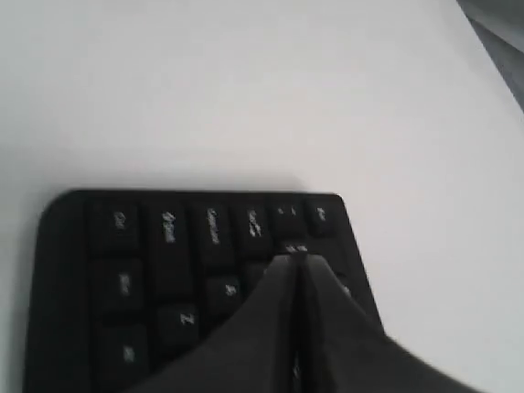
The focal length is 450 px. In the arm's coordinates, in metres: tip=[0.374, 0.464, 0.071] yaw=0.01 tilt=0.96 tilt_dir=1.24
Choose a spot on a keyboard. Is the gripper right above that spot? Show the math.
Keyboard: at (143, 272)
Spot straight below the gripper: (201, 361)
Offset right in the picture ≈ -0.032 m
Offset up in the picture ≈ 0.027 m
Picture right, in the arm's axes = (cos(yaw), sin(yaw)) = (cos(0.01), sin(0.01)) = (1.000, 0.010)
Picture up, in the arm's axes = (-sin(yaw), cos(yaw)) = (-0.010, 1.000)
Move = offset right * picture right + offset up * picture up = -0.032 * (1.000, 0.010) + 0.027 * (-0.010, 1.000) = (-0.032, 0.027) m
Goal = tip + move = (0.374, 0.464) + (-0.032, 0.027) = (0.342, 0.491) m
Length of the move = sqrt((-0.032)^2 + 0.027^2) = 0.042 m
Lined up (within 0.02 m)? 0.042 >= 0.02, so no
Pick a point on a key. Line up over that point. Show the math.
Key: at (116, 279)
Spot straight below the gripper: (201, 361)
Offset right in the picture ≈ -0.041 m
Offset up in the picture ≈ 0.023 m
Picture right, in the arm's axes = (cos(yaw), sin(yaw)) = (cos(0.01), sin(0.01)) = (1.000, 0.010)
Picture up, in the arm's axes = (-sin(yaw), cos(yaw)) = (-0.010, 1.000)
Move = offset right * picture right + offset up * picture up = -0.041 * (1.000, 0.010) + 0.023 * (-0.010, 1.000) = (-0.041, 0.023) m
Goal = tip + move = (0.374, 0.464) + (-0.041, 0.023) = (0.333, 0.487) m
Length of the move = sqrt((-0.041)^2 + 0.023^2) = 0.047 m
Lined up already (within 0.02 m)? 0.047 >= 0.02, so no
